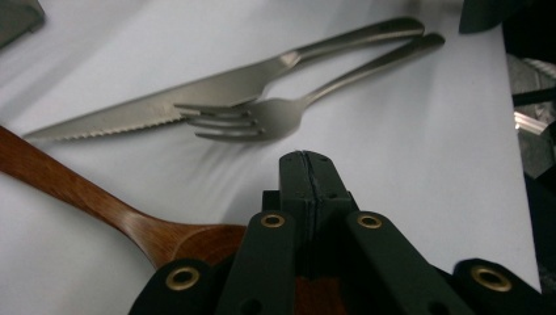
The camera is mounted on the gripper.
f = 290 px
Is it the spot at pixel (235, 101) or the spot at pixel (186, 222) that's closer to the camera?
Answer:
spot at pixel (186, 222)
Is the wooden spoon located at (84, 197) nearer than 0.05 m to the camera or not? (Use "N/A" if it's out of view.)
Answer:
nope
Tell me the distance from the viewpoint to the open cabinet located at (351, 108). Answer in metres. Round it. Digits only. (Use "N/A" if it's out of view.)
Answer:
N/A
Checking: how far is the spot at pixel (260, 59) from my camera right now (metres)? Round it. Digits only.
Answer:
0.16
